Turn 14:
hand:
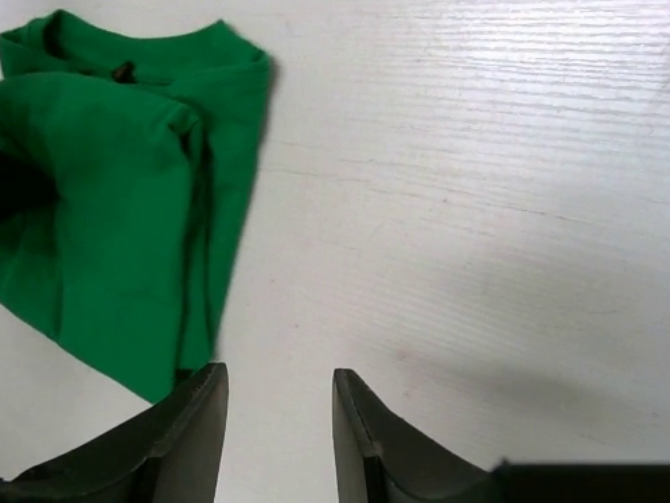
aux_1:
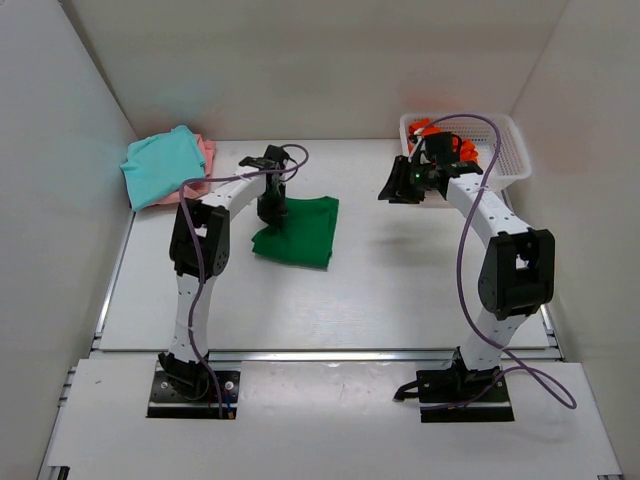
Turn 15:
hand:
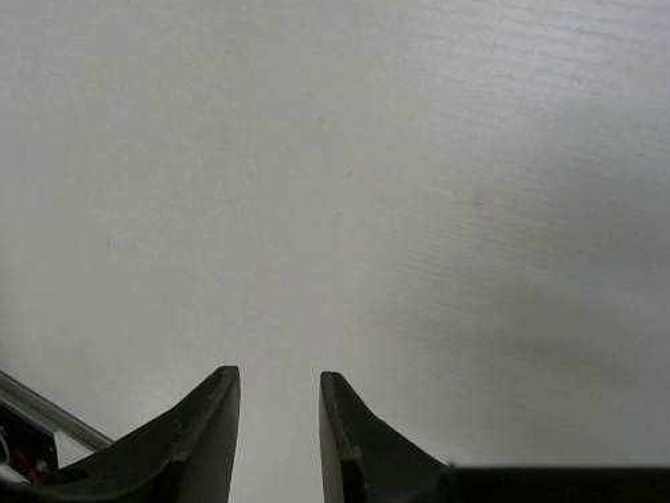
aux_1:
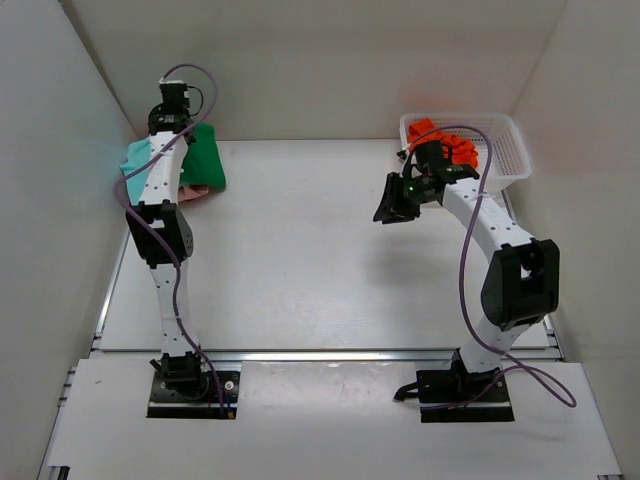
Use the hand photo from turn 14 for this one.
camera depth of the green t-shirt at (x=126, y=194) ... 34.4 centimeters.
